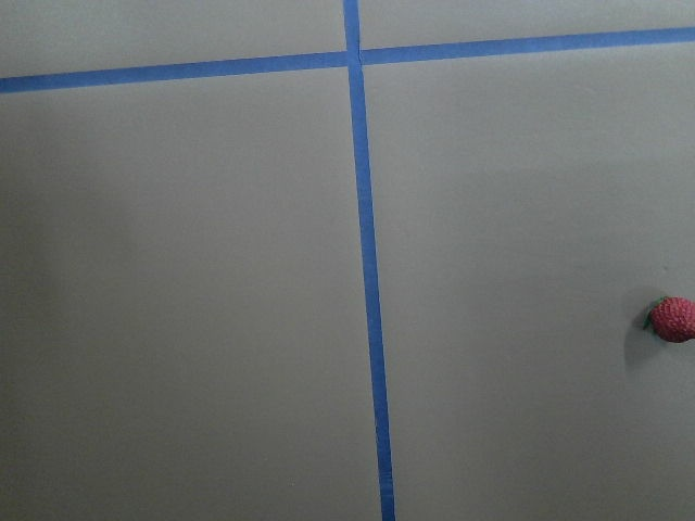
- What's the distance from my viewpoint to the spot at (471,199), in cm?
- 34.5 cm
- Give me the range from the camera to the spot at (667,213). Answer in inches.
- 13.7 in
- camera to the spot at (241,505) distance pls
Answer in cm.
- 36.1 cm
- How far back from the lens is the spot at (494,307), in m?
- 0.352 m
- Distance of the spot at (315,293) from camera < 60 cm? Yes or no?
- yes
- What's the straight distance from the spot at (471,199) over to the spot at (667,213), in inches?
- 5.4 in
